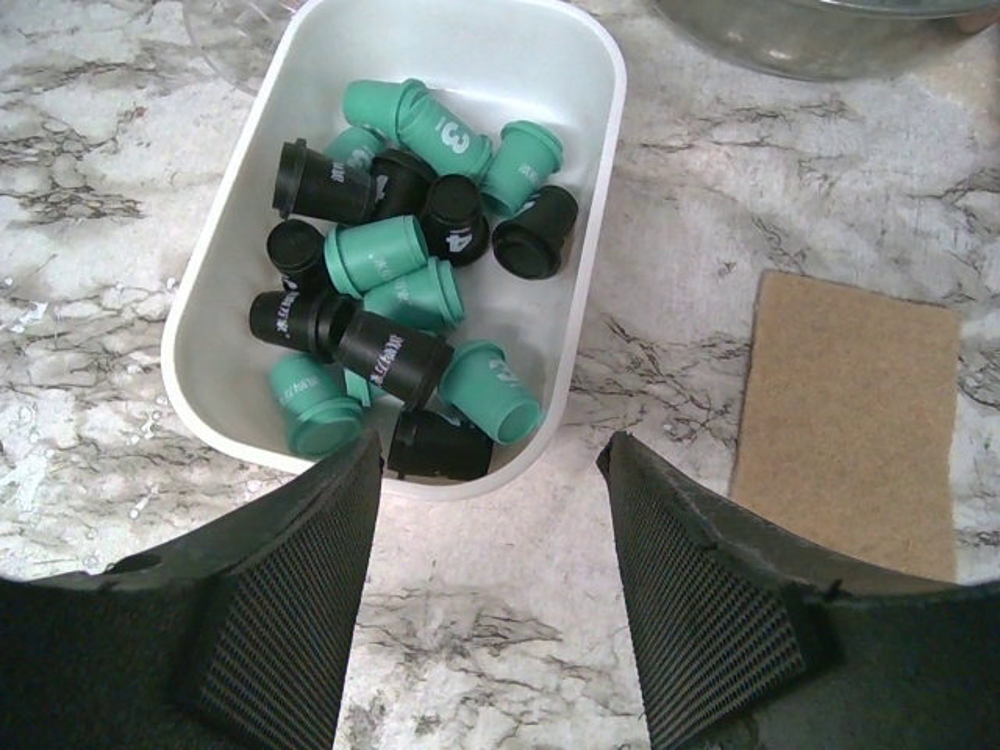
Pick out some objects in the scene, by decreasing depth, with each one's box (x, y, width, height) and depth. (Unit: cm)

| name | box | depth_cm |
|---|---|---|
| teal cup | [481, 120, 83, 97] | 31.0 |
| teal cup | [323, 127, 63, 45] | 30.9 |
| brown cardboard square | [733, 273, 226, 308] | 29.9 |
| white plastic bin | [162, 0, 465, 500] | 29.8 |
| teal cup | [398, 94, 94, 89] | 29.4 |
| teal cup | [342, 78, 85, 64] | 29.4 |
| black cup | [492, 186, 86, 94] | 29.3 |
| black cup | [372, 148, 66, 74] | 28.7 |
| black cup | [420, 175, 69, 92] | 28.3 |
| teal cup | [362, 256, 104, 77] | 28.1 |
| black cup | [248, 289, 108, 73] | 27.5 |
| black cup | [267, 219, 66, 73] | 27.4 |
| black cup | [272, 139, 103, 86] | 27.0 |
| teal cup | [439, 341, 105, 104] | 26.7 |
| teal cup | [269, 355, 93, 104] | 26.6 |
| black cup | [388, 411, 106, 70] | 26.4 |
| teal cup | [323, 216, 105, 84] | 26.3 |
| black cup | [336, 311, 119, 98] | 24.9 |

